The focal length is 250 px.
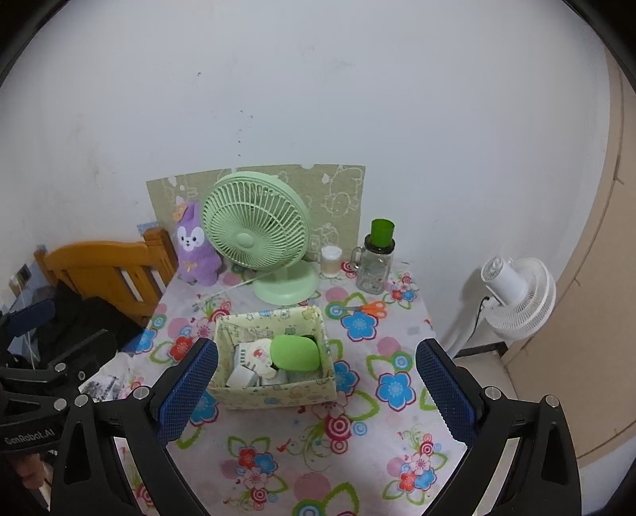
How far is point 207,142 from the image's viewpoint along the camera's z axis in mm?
492

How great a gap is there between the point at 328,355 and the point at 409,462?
247 mm

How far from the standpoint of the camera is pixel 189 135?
0.474m

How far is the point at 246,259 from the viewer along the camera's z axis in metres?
0.463

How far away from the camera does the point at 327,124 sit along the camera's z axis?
48.2 cm

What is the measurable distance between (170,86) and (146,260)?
1.744ft

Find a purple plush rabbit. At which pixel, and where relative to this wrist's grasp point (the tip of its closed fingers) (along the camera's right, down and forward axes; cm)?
(197,249), offset (-30.7, -9.3, 45.1)

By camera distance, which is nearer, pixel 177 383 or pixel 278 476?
pixel 177 383

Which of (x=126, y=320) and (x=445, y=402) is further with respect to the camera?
(x=126, y=320)

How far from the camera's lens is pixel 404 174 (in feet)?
1.832

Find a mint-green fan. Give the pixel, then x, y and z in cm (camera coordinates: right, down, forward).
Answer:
[254,233], at (-10.5, -6.5, 40.8)

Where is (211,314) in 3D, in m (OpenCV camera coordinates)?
(-0.260, 0.105, 0.562)

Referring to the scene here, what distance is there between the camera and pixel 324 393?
0.359 meters

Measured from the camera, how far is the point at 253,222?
0.390m

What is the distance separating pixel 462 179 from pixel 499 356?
127.1 centimetres

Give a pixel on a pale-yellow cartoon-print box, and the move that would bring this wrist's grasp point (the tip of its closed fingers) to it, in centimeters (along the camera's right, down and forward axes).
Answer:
(274, 390), offset (-6.2, 13.9, 19.9)

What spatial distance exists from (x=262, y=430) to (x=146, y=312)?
78.2 cm

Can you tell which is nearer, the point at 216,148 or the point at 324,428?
the point at 324,428

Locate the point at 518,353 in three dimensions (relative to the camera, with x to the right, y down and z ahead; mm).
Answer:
(1164, 473, 993)

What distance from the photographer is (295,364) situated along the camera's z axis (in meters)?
0.401

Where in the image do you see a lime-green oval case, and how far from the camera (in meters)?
(294, 353), 0.416 meters
